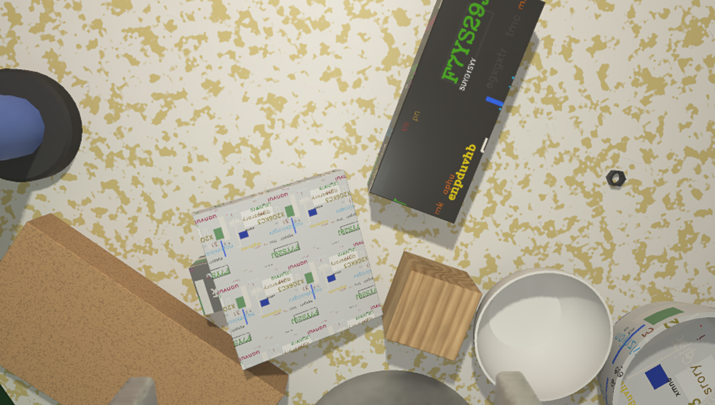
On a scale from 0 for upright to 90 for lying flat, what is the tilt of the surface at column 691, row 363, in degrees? 90 degrees
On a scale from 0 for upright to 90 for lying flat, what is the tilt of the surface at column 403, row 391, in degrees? 11 degrees
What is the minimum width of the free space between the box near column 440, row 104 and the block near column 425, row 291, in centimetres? 4.3 centimeters
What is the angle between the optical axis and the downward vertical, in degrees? 10 degrees
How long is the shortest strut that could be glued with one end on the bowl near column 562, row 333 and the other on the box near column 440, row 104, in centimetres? 6.3 centimeters
